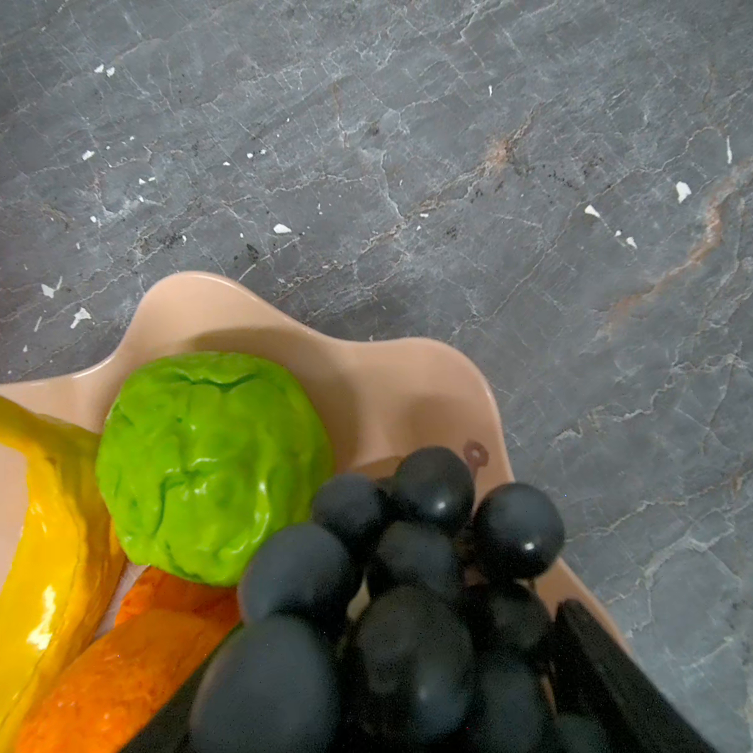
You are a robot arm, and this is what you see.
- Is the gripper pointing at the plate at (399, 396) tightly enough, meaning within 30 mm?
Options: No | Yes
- Yes
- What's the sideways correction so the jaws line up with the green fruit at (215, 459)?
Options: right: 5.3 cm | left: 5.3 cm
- left: 5.3 cm
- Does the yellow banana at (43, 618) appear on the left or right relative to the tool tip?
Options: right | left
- left
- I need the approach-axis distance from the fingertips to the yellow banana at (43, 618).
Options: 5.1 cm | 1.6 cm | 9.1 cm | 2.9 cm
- 2.9 cm
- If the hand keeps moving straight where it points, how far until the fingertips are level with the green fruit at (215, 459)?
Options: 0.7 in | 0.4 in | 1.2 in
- 1.2 in
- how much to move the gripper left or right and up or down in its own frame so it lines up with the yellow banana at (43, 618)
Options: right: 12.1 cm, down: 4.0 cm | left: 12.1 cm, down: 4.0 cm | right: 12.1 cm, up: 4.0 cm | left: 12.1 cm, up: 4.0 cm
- left: 12.1 cm, down: 4.0 cm
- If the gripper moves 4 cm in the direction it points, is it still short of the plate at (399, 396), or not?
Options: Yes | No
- Yes
